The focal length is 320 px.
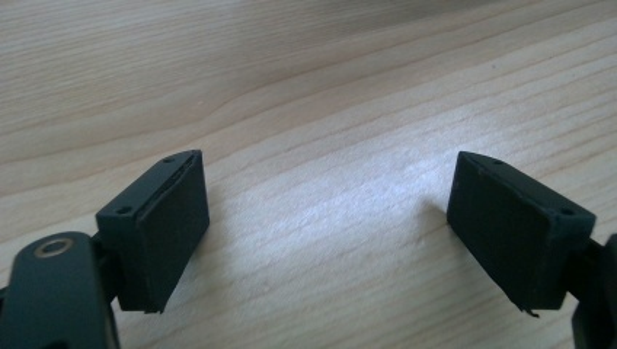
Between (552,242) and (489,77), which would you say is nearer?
(552,242)

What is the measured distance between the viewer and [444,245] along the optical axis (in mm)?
98

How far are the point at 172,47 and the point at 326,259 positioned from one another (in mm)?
107

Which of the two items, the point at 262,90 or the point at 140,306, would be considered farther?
the point at 262,90

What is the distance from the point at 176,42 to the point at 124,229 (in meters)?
0.100

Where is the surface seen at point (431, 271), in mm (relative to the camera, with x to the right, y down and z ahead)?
(38, 29, 95)

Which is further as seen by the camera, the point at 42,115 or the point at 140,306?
the point at 42,115

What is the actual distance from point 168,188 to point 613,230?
5.31 inches

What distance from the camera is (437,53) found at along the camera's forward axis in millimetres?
133

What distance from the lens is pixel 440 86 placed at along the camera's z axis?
12.5 cm

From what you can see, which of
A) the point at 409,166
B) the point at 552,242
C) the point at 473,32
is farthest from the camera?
the point at 473,32

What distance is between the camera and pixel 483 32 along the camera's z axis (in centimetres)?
13.9

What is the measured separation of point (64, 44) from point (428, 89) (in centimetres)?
15.1

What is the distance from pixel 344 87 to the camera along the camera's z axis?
0.124 metres

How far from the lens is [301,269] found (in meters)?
0.094

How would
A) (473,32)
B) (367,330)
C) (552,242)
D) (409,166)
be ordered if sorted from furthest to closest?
(473,32) > (409,166) > (367,330) > (552,242)

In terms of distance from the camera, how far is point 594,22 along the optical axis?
14.3cm

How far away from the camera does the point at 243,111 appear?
0.118 metres

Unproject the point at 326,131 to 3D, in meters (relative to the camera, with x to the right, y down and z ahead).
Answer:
(0.007, -0.015, 0.115)

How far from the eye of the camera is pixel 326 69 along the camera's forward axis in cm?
12.8

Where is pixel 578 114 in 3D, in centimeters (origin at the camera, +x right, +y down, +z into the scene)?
(10.5, -2.3, 12.1)

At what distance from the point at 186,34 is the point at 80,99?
50mm

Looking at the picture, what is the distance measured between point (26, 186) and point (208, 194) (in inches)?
2.38
